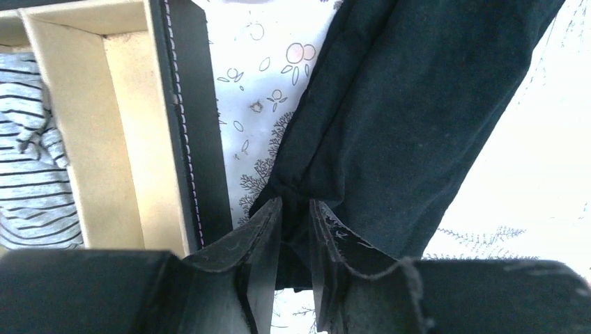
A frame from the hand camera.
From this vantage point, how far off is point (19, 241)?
15.5 centimeters

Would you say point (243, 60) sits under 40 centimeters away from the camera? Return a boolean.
true

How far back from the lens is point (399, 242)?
17.7 centimeters

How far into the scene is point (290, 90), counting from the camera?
17.0 centimeters

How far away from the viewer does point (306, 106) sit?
16.4 centimeters

